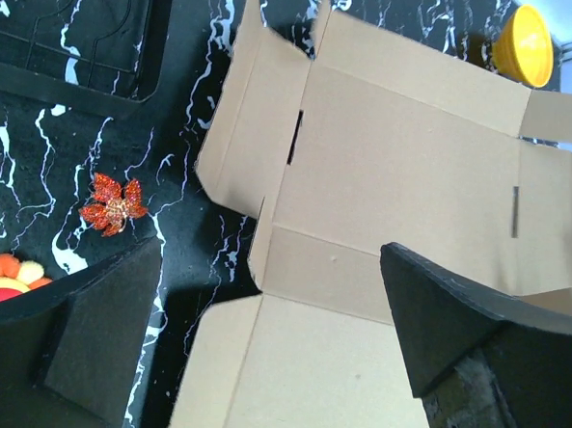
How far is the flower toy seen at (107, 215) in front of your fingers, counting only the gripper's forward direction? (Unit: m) Approx. 0.088 m.
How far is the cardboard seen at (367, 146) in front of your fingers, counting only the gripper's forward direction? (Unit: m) Approx. 0.214 m.
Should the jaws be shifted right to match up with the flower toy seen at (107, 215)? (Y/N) N
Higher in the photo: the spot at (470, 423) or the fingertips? The fingertips are higher in the photo.
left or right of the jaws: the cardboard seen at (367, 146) I'm going with right.
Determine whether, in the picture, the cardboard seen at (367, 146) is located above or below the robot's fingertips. In the picture, the cardboard seen at (367, 146) is above the robot's fingertips.
